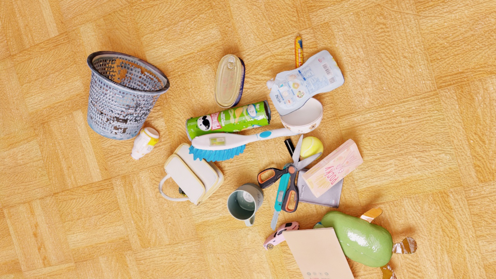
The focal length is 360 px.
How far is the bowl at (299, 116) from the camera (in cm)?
94.0
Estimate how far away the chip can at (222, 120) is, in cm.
99.7
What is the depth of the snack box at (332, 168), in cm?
91.4
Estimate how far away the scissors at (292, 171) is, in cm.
96.2
